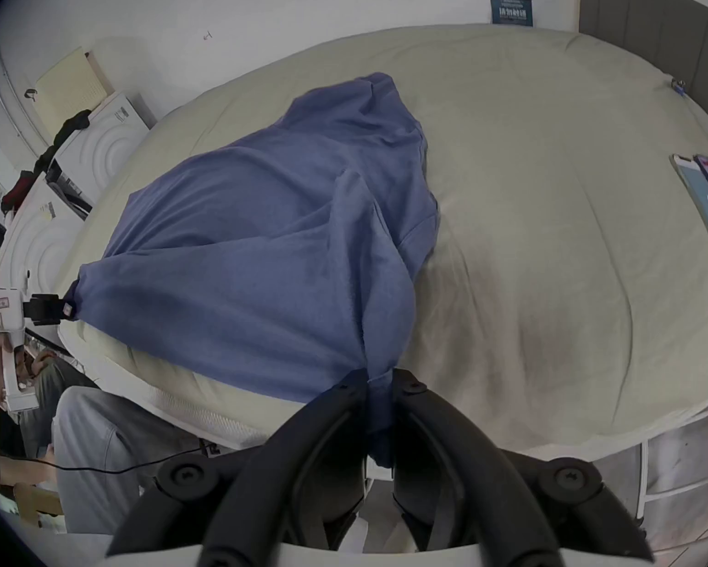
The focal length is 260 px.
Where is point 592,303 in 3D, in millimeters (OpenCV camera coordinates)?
(165, 18, 129)

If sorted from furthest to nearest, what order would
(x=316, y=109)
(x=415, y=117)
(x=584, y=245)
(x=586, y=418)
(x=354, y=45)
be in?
(x=354, y=45), (x=316, y=109), (x=415, y=117), (x=584, y=245), (x=586, y=418)

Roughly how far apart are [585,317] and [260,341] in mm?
235

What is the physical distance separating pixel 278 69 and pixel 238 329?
0.857 meters

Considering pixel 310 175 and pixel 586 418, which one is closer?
pixel 586 418

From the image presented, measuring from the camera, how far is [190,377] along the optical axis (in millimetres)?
209

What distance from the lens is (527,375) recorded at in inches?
5.12

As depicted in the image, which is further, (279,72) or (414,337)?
(279,72)

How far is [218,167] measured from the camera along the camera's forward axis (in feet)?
1.063

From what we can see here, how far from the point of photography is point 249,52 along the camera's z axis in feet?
2.617

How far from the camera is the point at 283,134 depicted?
0.307 meters

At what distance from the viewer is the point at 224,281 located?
225 mm

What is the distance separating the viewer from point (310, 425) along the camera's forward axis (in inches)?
2.84

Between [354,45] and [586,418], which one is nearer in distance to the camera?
[586,418]

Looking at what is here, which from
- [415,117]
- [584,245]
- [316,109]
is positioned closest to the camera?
[584,245]

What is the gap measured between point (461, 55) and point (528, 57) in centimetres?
14.3

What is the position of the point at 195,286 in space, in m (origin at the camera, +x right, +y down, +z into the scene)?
(-0.160, 0.006, 0.233)

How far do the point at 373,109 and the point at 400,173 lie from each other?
141 millimetres

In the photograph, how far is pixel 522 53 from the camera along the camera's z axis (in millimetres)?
303

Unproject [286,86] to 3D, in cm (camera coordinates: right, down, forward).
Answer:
(-17.0, -44.5, 47.3)

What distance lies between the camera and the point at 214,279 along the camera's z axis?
0.755ft

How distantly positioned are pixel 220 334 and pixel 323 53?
831 millimetres

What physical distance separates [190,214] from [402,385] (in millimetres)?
337
